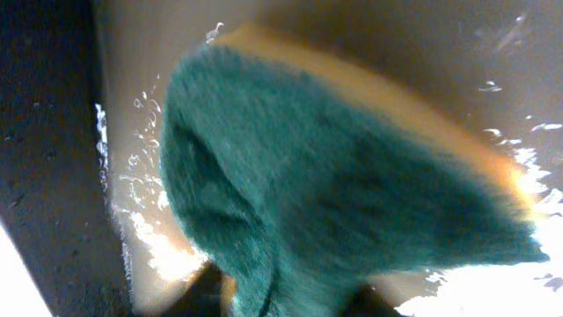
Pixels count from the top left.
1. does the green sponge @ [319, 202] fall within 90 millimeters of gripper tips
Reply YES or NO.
YES
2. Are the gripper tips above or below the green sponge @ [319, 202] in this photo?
below
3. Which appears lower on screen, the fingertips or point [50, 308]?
point [50, 308]
